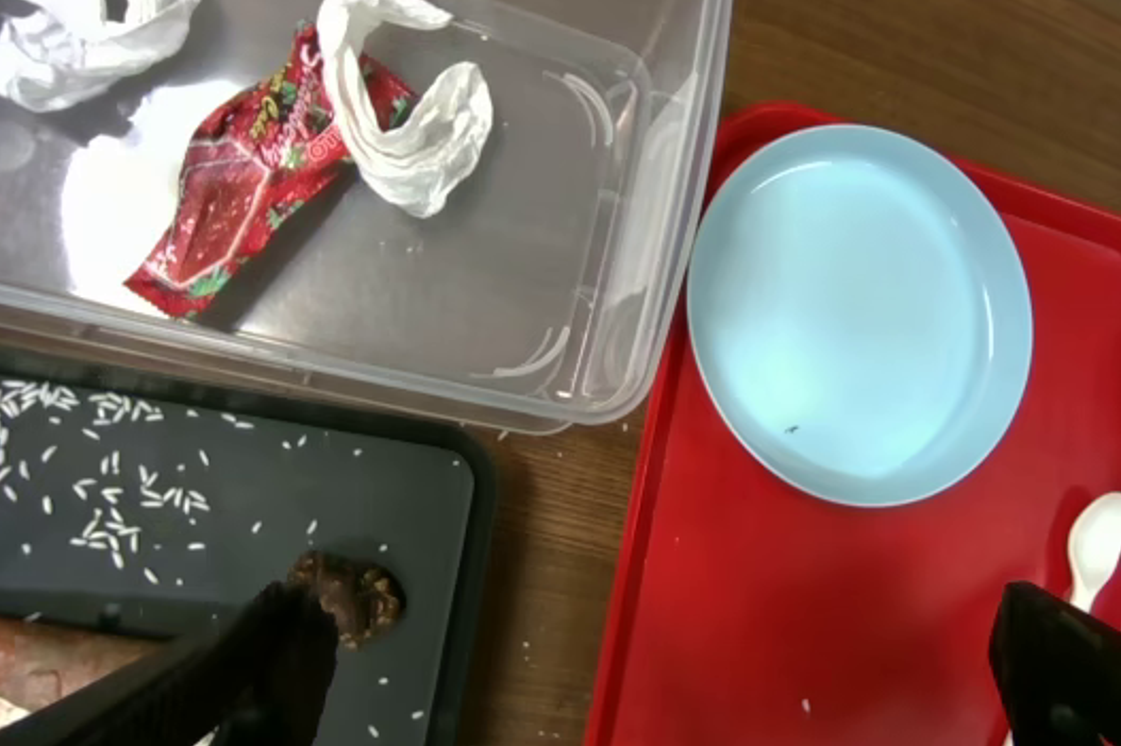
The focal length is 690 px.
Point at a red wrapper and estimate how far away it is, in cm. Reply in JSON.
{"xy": [235, 171], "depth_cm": 26.8}
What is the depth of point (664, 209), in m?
0.235
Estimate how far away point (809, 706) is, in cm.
32.2
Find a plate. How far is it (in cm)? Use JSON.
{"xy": [858, 309], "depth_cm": 34.8}
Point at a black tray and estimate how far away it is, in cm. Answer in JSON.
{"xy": [194, 500], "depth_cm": 26.8}
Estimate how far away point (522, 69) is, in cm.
31.8
